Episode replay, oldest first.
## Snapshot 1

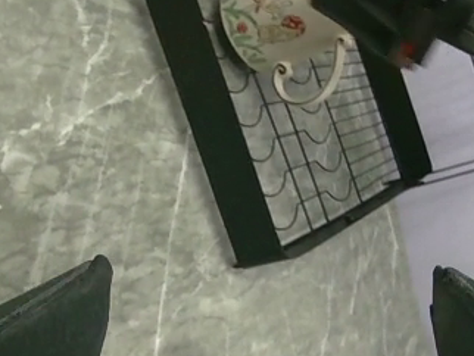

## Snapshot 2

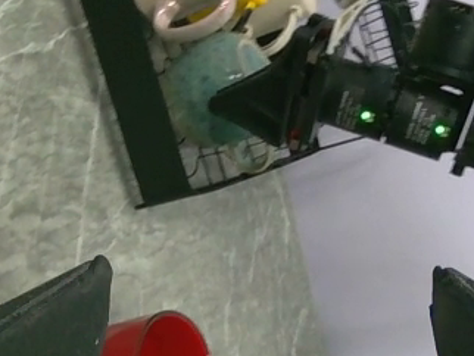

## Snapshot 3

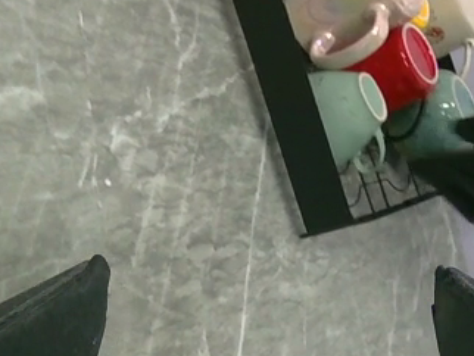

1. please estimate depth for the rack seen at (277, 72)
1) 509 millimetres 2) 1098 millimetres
1
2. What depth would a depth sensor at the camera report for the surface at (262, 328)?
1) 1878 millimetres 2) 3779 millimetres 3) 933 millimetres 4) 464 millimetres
4
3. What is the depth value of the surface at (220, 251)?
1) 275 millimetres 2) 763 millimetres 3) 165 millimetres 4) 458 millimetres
4
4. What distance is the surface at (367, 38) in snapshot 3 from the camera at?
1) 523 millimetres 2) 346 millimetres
1
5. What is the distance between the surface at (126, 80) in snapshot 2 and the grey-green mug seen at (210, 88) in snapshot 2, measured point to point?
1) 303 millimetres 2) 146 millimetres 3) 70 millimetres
3
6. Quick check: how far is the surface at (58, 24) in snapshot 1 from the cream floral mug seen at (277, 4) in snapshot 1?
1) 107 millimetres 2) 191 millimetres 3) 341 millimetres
2
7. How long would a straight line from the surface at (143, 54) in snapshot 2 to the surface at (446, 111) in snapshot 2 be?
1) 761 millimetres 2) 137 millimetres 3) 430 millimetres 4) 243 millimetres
4
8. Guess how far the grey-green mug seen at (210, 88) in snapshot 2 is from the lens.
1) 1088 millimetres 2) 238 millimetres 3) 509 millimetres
3
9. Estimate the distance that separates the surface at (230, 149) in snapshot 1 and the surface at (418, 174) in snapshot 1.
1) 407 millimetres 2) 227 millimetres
1
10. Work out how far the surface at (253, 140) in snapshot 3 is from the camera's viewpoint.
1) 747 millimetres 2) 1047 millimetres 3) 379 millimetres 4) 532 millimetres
4
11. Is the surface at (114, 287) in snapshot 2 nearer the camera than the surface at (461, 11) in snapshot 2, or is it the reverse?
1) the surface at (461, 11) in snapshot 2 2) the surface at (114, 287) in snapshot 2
1
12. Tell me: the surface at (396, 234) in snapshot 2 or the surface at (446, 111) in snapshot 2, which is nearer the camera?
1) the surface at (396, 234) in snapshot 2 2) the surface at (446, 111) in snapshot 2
2
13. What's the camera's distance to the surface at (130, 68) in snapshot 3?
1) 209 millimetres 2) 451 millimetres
2
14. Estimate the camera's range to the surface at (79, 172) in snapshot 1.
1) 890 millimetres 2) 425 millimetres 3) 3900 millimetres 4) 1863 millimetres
2
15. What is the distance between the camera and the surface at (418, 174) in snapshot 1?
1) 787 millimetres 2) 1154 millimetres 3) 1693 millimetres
1
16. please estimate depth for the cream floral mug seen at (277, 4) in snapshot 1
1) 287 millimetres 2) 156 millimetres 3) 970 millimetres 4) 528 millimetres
4
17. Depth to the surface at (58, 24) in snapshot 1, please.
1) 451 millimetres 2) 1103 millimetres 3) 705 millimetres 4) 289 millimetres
1
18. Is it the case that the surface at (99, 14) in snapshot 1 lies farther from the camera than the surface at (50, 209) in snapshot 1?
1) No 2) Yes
2
